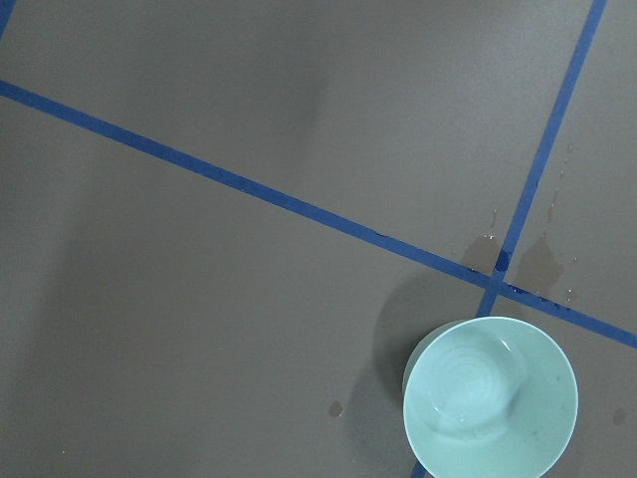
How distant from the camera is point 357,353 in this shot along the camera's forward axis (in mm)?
344

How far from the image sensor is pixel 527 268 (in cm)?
34.9

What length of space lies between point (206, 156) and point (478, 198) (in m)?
0.20

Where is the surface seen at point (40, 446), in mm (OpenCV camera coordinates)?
(-201, 148, 332)

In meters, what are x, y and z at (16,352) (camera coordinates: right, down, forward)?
(-0.216, 0.079, 0.328)

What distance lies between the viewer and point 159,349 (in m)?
0.34

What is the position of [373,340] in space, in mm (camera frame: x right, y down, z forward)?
(41, 74, 344)

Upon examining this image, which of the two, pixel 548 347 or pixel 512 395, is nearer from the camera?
pixel 548 347

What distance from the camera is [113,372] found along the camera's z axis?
1.093ft

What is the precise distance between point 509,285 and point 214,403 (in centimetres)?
23.6

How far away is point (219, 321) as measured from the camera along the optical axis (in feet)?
1.10

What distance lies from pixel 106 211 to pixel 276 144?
0.427ft

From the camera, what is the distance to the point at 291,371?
0.34 meters

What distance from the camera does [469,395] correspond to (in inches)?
13.53

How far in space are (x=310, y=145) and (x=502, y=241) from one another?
16.1cm

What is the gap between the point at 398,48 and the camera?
0.34 meters

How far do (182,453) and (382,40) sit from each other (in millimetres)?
336

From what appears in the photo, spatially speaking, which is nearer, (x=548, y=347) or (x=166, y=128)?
(x=548, y=347)

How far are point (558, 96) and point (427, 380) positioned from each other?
234 mm

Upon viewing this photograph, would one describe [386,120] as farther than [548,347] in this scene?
Yes

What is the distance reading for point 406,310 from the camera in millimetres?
345
